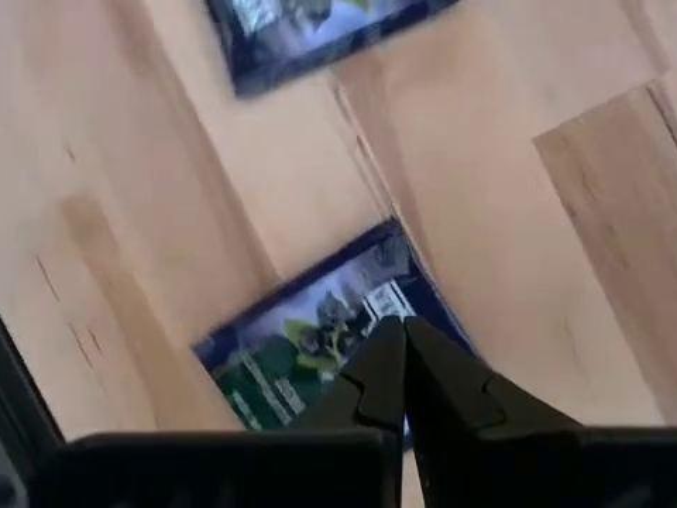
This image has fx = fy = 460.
Q: Taking 9 inches as the threshold, is the dark packet at (287, 352) beyond it from the camera?
A: no
Q: Tell me if pixel (174, 421) is beyond 2.6 inches from the camera.
A: yes
Q: How much distance separates the camera from pixel (181, 411)? Answer in inches. No need to be exact.
A: 6 inches
Q: Depth estimate for pixel (295, 237), please. Answer in inches. No need to be exact.
A: 6 inches
Q: Tell me the distance between pixel (442, 91) and pixel (251, 323). Answer in inches. No need to be exact.
A: 4 inches
Q: Say the depth of pixel (182, 131). Answer in inches. No need to be exact.
A: 6 inches
